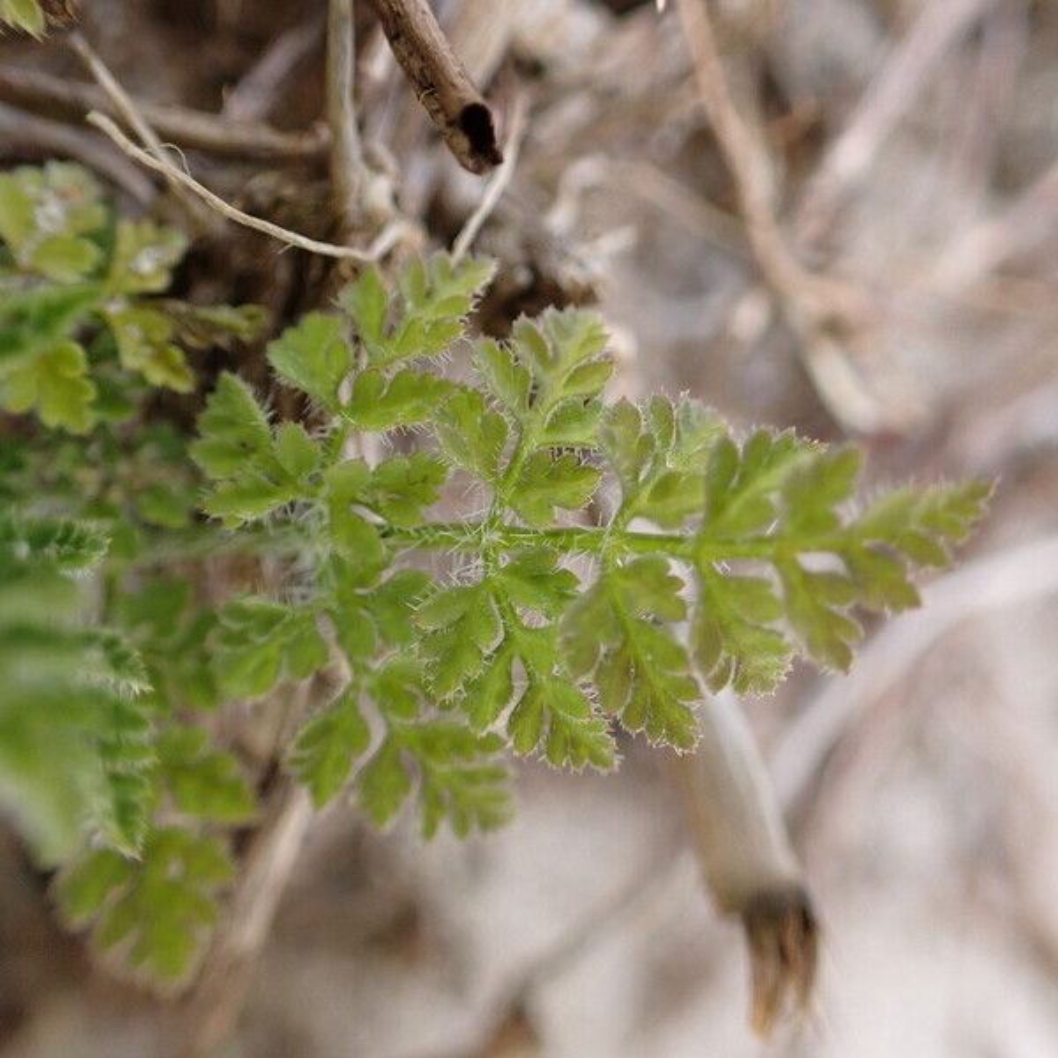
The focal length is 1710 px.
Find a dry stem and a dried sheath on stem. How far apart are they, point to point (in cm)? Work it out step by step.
Dry stem: at (247, 217), depth ≈ 8.4 cm
Dried sheath on stem: at (748, 857), depth ≈ 9.5 cm
Difference in the image plane ≈ 4.2 cm
Depth difference = 9.5 − 8.4 = 1.1 cm
Straight-line distance = √(difference in the image plane² + depth difference²) = √(4.2² + 1.1²) = 4.3 cm
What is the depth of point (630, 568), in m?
0.075
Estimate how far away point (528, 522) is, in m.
0.079
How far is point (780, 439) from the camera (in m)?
0.074
